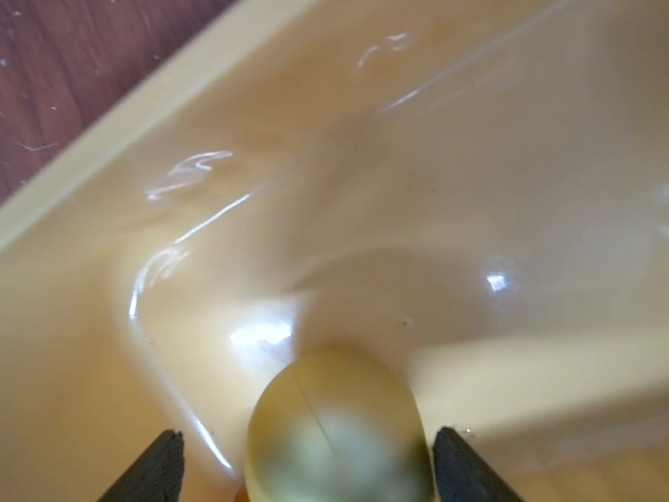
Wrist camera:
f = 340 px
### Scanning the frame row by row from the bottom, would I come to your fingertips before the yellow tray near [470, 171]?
Yes.

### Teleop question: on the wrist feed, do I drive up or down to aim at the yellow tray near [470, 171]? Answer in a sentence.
In the camera picture, the vertical way to aim at the yellow tray is up.

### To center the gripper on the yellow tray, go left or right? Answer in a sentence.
With the gripper as reference, the yellow tray sits to the right.

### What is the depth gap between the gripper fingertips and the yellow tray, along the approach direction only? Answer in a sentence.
Projected onto the approach axis, the distance from the fingertips to the yellow tray comes to 4.0 cm.

